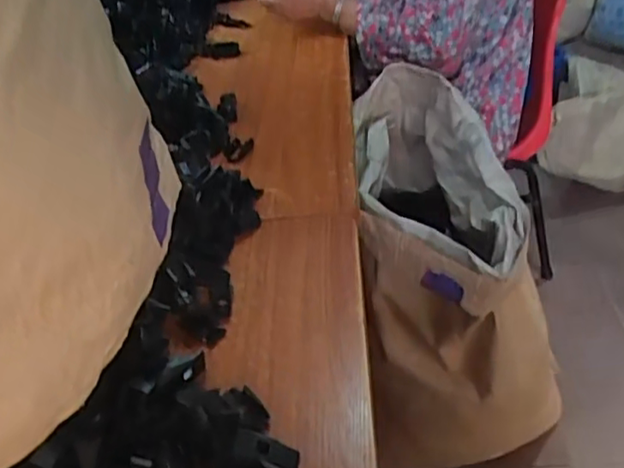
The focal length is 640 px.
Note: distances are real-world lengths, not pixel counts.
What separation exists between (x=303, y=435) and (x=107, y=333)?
0.143 meters

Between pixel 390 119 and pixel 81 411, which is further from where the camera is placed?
pixel 390 119

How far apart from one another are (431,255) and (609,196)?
3.841 feet

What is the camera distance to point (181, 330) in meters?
0.496

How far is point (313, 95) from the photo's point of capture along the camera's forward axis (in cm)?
90.7

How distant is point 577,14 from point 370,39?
75.02 inches

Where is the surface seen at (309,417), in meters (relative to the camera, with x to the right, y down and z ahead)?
(-0.001, 0.121, 0.422)

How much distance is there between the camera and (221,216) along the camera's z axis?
0.612m

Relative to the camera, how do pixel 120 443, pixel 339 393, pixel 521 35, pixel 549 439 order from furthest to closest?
pixel 521 35 > pixel 549 439 > pixel 339 393 > pixel 120 443

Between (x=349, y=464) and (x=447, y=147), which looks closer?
(x=349, y=464)

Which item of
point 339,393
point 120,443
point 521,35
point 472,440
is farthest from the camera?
point 521,35

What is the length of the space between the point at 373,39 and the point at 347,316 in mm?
692

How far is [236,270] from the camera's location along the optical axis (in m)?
0.567

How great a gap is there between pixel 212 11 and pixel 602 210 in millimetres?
1067

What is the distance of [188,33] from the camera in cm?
113.7

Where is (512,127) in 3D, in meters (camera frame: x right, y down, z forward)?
(0.367, -0.196, 1.183)

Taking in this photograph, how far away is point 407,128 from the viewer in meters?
1.011

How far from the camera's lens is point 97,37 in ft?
1.390

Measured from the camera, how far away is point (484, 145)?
2.703ft

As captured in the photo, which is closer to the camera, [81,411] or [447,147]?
[81,411]

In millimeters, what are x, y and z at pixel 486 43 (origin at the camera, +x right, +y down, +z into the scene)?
(304, -332, 1124)

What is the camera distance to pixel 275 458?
0.387 m

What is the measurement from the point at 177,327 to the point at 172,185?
0.138m
